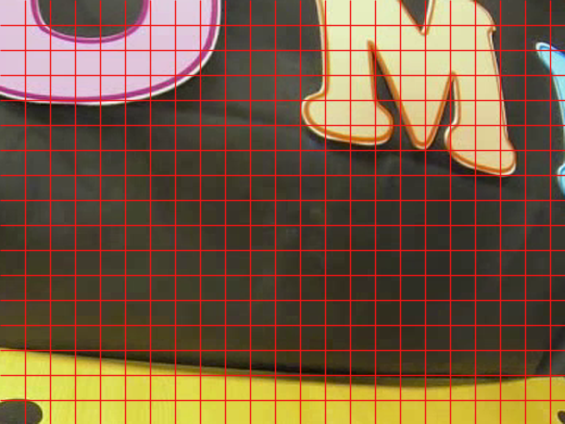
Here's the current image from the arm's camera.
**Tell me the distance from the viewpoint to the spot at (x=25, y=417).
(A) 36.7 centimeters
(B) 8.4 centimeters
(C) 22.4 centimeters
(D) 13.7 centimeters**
(A) 36.7 centimeters

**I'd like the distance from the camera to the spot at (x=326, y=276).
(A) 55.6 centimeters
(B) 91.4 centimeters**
(A) 55.6 centimeters

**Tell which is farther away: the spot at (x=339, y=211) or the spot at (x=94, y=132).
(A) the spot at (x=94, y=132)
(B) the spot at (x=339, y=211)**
(B) the spot at (x=339, y=211)

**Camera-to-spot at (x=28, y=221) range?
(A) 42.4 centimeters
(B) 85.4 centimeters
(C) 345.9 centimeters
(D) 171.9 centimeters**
(A) 42.4 centimeters

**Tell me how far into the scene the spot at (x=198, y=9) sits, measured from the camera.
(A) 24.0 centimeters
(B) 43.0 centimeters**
(B) 43.0 centimeters

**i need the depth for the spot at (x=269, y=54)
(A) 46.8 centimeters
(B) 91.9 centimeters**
(A) 46.8 centimeters

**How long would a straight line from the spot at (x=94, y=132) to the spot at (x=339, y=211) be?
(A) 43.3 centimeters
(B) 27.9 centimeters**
(B) 27.9 centimeters

